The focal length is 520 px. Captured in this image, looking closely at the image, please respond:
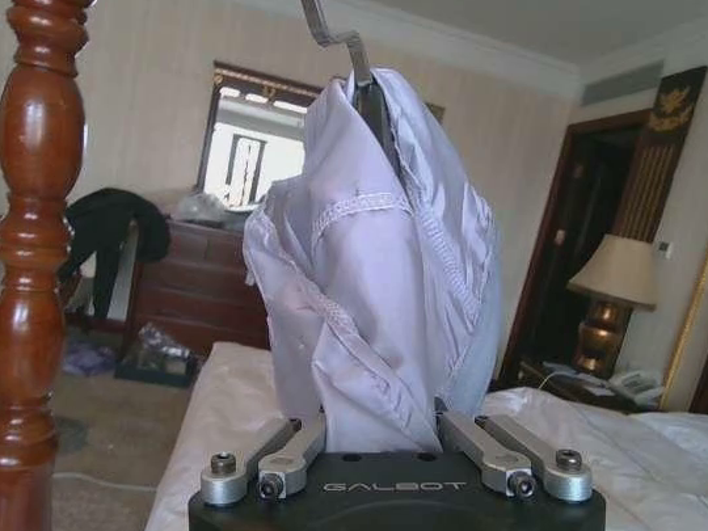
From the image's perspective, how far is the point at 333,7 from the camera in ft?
11.540

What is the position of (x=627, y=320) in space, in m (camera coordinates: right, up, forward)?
(1.517, -0.307, 2.850)

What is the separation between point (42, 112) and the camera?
52.3 centimetres

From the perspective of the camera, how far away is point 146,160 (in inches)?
135.51

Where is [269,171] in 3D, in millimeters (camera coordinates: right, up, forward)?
(-578, 642, 3558)

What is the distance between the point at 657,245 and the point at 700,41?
1113 mm

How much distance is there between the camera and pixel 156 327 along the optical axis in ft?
10.264

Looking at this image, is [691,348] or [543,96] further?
[543,96]

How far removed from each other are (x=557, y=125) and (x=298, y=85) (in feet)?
6.389

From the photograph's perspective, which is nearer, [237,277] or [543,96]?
[237,277]

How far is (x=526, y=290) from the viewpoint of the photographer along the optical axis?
4.006 metres

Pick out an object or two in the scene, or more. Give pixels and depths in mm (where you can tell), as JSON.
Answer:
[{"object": "clothes hanger", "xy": [369, 100]}, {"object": "red turned-wood coat stand", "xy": [28, 272], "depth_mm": 561}]

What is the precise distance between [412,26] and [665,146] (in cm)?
180.6

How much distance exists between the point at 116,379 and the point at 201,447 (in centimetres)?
201.3

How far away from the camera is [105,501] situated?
178.6 centimetres

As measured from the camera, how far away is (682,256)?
2.619 meters

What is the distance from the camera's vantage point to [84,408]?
95.22 inches
